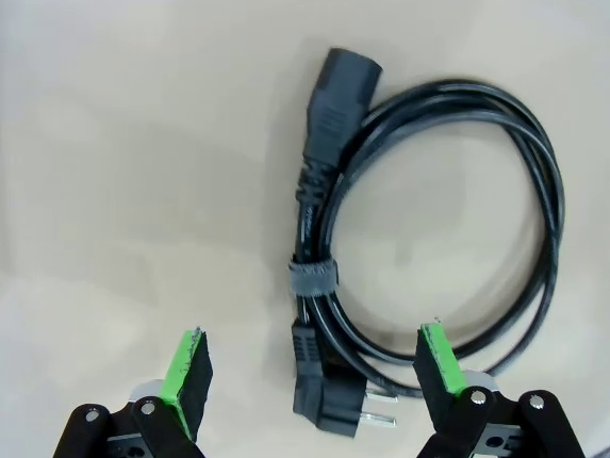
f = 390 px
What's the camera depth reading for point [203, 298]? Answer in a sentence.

From the lens, point [203, 298] is about 17.4 centimeters away.

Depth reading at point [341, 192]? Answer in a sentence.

From the lens, point [341, 192] is about 15.3 centimeters away.

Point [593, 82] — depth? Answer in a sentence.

Seen from the camera, point [593, 82] lies at a depth of 17.2 centimeters.

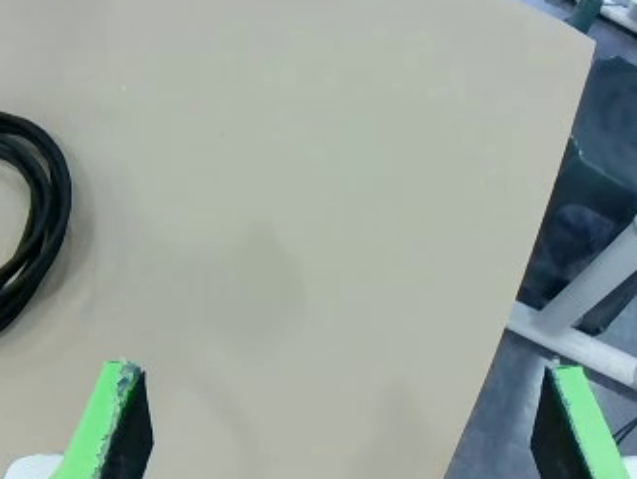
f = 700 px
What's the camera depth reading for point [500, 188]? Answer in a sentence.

From the lens, point [500, 188] is about 40.0 centimeters away.

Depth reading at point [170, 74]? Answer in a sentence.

From the lens, point [170, 74] is about 40.8 centimeters away.

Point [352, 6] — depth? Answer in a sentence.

Seen from the camera, point [352, 6] lies at a depth of 45.0 centimeters.

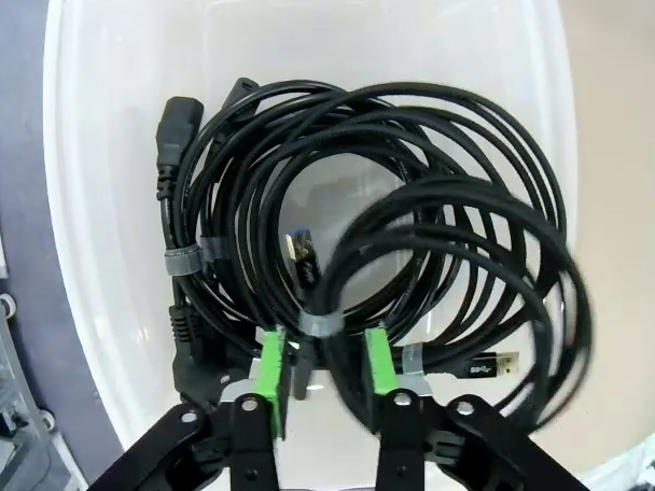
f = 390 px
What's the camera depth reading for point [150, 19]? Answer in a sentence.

From the lens, point [150, 19] is about 19.3 centimeters away.

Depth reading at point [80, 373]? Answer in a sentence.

From the lens, point [80, 373] is about 112.9 centimeters away.

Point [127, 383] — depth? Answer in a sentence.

Seen from the camera, point [127, 383] lies at a depth of 15.1 centimeters.

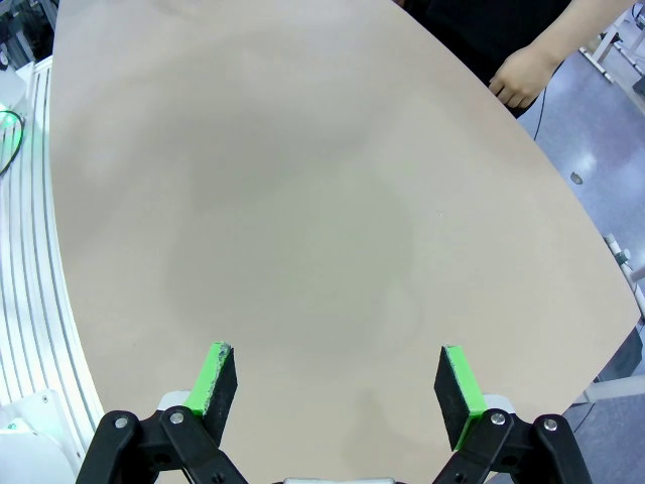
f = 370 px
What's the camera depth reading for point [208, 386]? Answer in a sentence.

From the lens, point [208, 386] is about 10.3 centimeters away.

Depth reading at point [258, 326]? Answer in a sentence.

From the lens, point [258, 326] is about 31.5 centimeters away.

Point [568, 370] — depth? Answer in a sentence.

Seen from the camera, point [568, 370] lies at a depth of 31.6 centimeters.

